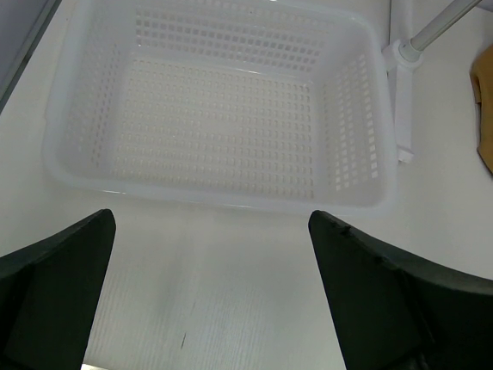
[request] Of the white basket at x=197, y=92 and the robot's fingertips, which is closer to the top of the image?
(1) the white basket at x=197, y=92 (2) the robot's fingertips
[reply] 1
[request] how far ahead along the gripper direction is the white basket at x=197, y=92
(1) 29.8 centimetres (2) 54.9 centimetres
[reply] 1
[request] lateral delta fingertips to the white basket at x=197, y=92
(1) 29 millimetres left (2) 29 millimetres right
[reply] 1
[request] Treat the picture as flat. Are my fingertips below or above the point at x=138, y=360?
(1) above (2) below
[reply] 1
